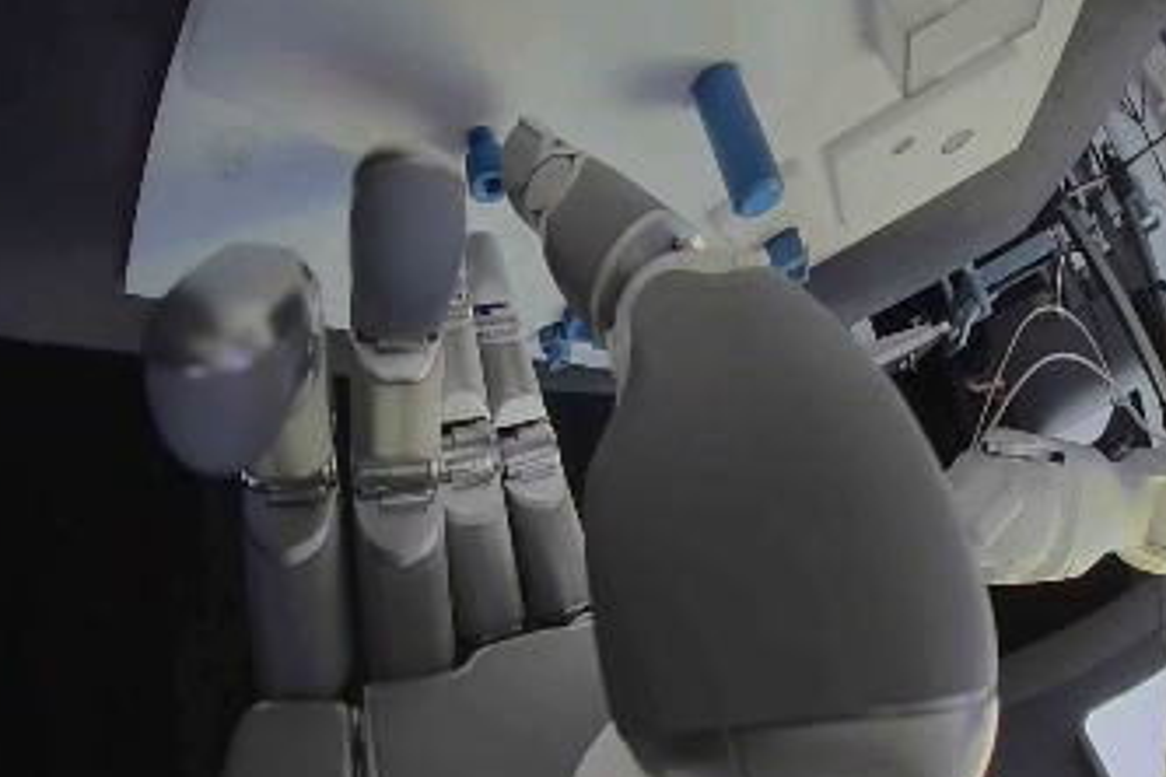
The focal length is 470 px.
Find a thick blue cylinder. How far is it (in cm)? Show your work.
Location: (747, 166)
Edges: (711, 71), (765, 212)
Size in pixels = √((765 - 711)² + (212 - 71)²) = 151 px
Physical size ≈ 4.0 cm
Distance = focal length × physical size / size in pixels = 470 × 4.0 / 151 = 12.5 cm
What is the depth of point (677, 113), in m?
0.162
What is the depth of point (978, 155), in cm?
26.3
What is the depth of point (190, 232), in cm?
12.4
